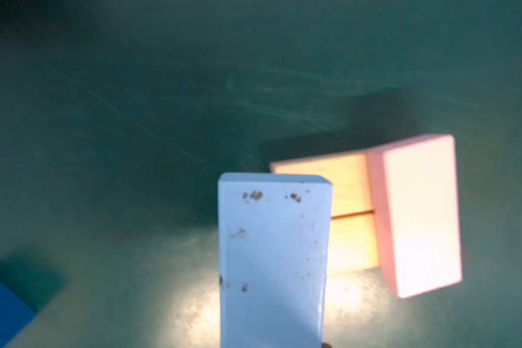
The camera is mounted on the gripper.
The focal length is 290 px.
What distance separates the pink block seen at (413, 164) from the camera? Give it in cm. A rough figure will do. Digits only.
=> 11
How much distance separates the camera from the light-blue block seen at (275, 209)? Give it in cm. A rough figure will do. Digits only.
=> 8
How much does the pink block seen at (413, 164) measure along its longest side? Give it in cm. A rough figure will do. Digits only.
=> 6
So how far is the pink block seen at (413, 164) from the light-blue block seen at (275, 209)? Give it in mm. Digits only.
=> 70
